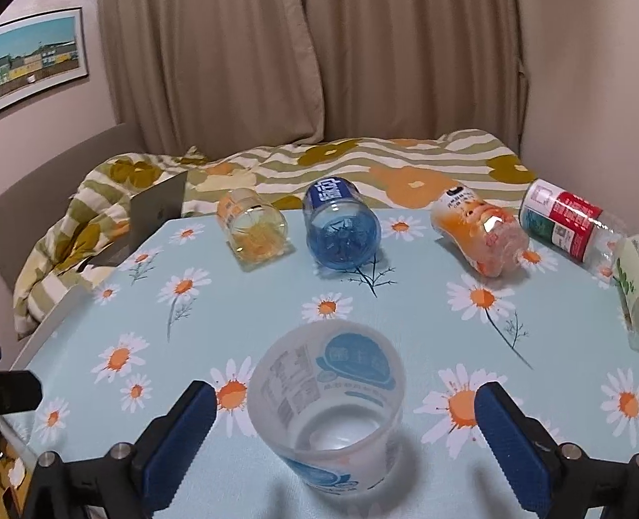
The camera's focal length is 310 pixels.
1. Taking the spot at (312, 354) as the closer one, how much farther is the spot at (544, 301)?
7 cm.
2. Give the depth of the spot at (128, 195) relative to the camera.
107 cm.
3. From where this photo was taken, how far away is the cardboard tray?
No cardboard tray in view, so I can't say.
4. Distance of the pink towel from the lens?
I can't find the pink towel in this picture.
5. Point to the frosted white plastic cup.
(329, 406)
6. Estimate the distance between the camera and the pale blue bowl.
I can't see the pale blue bowl here.
